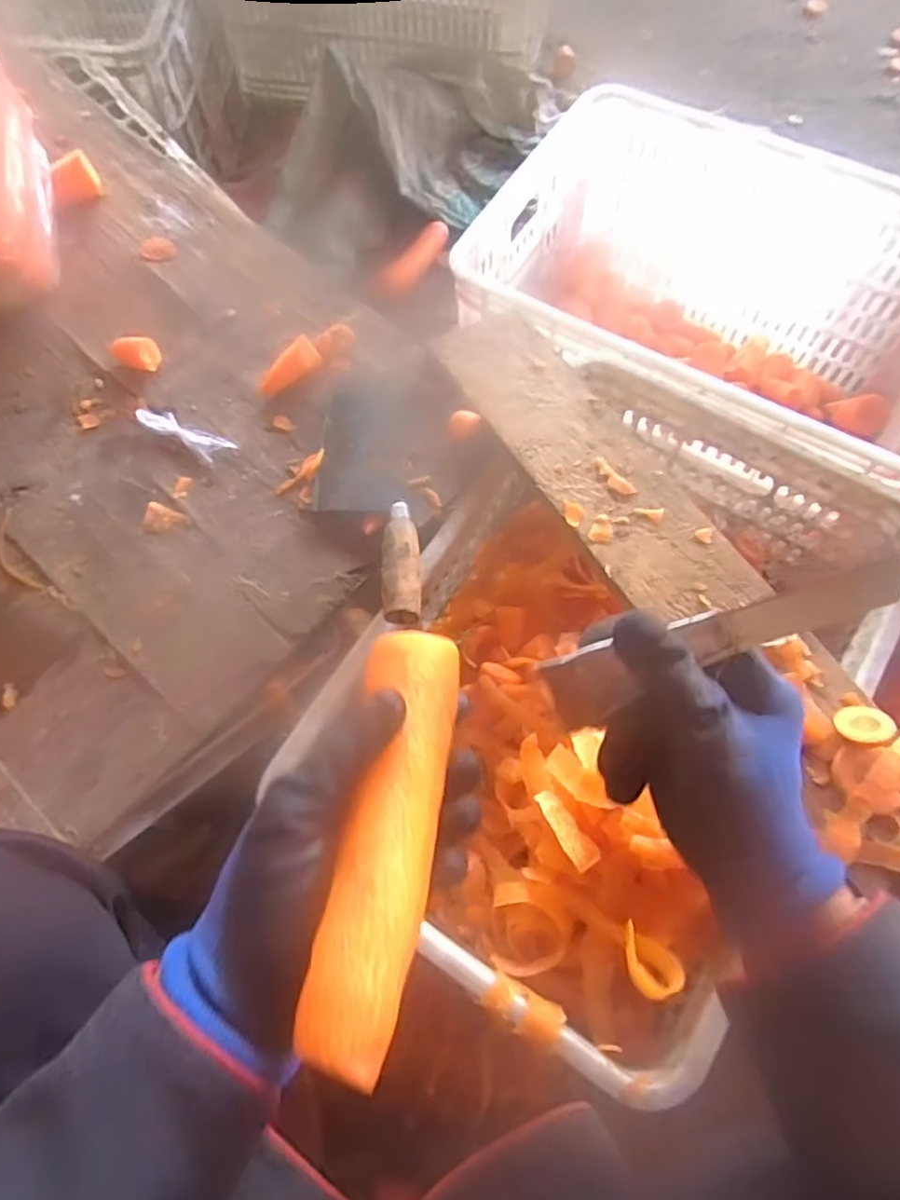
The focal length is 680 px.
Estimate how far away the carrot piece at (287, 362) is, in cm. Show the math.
Opposite edges: (258, 391), (317, 347)
True size ≈ 6.7 cm
Size in the image = √((317 − 258)² + (391 − 347)²) = 74 px
Depth = focal length × true size ÷ size in the image = 680 × 6.7 ÷ 74 = 61.6 cm
